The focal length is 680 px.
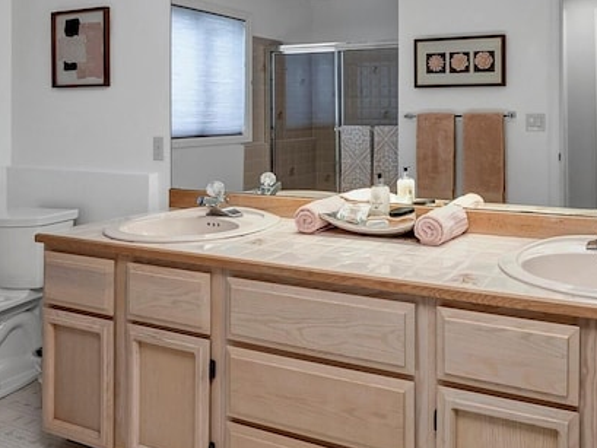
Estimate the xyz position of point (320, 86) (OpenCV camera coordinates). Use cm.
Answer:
(8, -51, 254)

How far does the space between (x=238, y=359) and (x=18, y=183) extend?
2.01 metres

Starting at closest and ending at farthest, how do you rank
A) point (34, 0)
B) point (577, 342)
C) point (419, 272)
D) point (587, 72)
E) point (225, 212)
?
point (577, 342) < point (419, 272) < point (587, 72) < point (225, 212) < point (34, 0)

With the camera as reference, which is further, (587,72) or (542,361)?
(587,72)

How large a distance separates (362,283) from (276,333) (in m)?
0.32

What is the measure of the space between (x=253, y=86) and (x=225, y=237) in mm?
778

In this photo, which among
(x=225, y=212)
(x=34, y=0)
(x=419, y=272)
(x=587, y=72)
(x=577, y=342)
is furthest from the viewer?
(x=34, y=0)

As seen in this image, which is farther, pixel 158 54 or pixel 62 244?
pixel 158 54

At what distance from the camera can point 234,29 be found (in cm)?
274

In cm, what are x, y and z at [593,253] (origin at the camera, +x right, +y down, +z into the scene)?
(80, 8, 180)

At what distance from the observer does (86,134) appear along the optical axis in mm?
3185

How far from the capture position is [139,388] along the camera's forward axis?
218cm

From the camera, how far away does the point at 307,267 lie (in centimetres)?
178

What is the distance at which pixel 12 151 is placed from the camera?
11.4 feet

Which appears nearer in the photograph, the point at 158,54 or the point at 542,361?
the point at 542,361

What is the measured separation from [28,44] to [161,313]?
75.9 inches

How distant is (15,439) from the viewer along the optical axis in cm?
258

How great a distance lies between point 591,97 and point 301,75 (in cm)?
106

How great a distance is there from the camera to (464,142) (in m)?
2.24

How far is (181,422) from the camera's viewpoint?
2083 mm

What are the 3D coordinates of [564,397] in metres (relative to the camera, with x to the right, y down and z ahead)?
(0.59, 0.38, 1.46)

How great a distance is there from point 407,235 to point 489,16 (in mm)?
754

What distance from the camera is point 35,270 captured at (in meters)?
3.06
